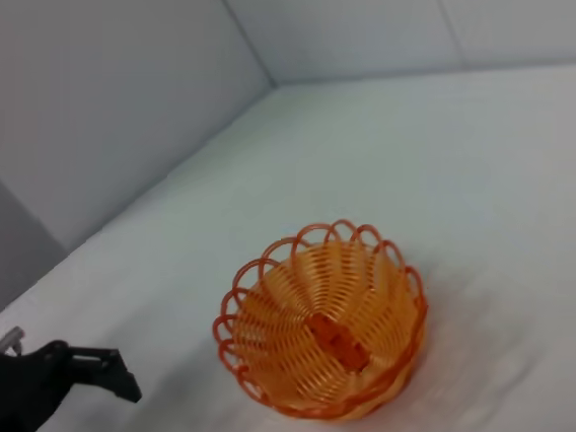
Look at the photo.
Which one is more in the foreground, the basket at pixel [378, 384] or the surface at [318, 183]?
basket at pixel [378, 384]
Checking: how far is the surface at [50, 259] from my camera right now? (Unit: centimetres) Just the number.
95.0
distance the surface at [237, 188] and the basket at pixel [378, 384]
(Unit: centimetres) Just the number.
45.5
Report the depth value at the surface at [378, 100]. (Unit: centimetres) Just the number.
71.7
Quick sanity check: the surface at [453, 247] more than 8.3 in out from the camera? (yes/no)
yes
